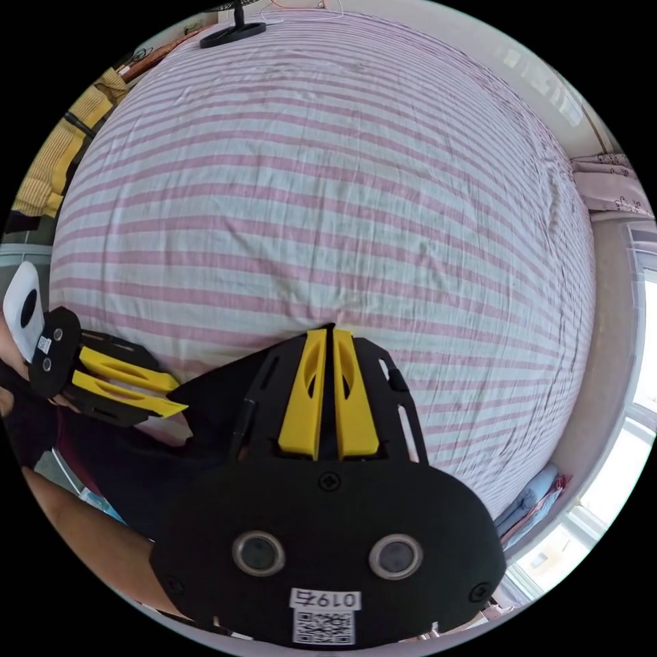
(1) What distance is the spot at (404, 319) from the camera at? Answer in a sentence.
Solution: The spot at (404, 319) has a depth from the camera of 217mm.
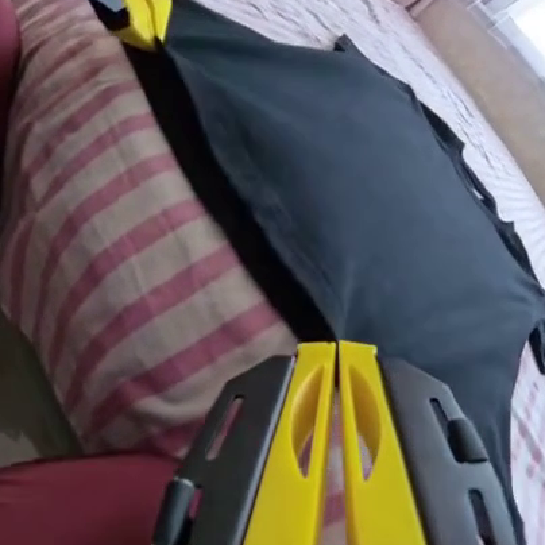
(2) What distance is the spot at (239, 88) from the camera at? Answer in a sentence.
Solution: The spot at (239, 88) has a depth from the camera of 321mm.
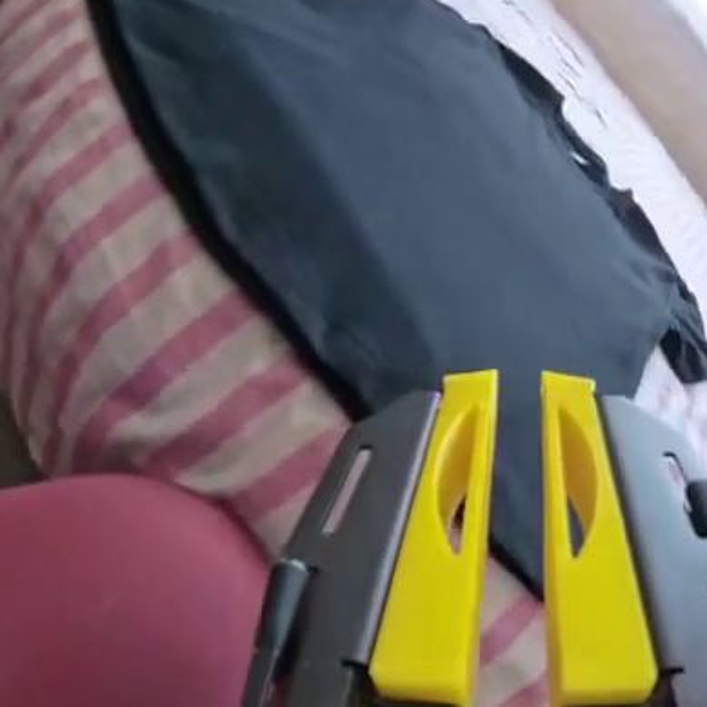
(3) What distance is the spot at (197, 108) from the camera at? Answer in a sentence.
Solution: The spot at (197, 108) has a depth from the camera of 271mm.
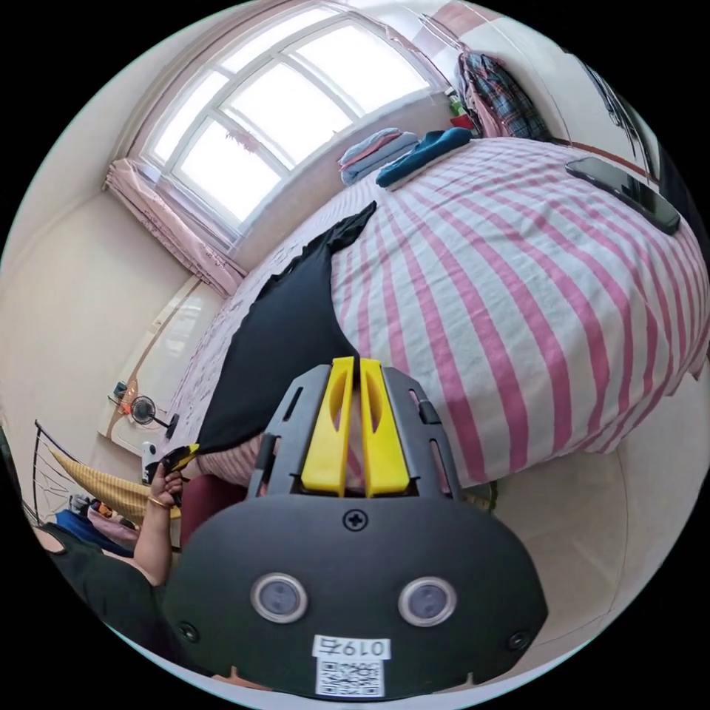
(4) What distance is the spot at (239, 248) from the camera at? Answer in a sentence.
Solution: The spot at (239, 248) has a depth from the camera of 2142mm.
